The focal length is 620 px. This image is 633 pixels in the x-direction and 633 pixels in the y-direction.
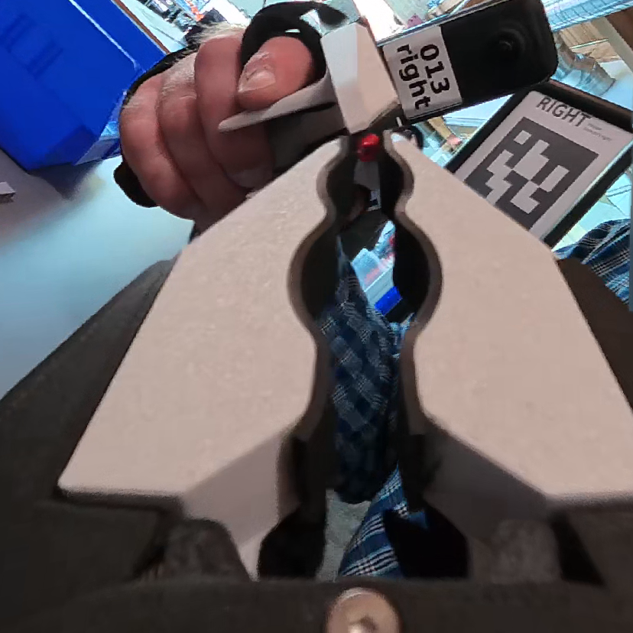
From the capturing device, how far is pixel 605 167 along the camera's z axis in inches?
27.45

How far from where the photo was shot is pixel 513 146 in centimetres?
80.9

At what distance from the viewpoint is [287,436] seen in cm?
7.3

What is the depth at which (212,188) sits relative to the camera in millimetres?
241

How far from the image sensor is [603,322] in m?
0.082

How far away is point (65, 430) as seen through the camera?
0.075 meters

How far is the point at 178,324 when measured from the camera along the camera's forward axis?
0.284 feet

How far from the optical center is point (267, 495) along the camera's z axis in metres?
0.075
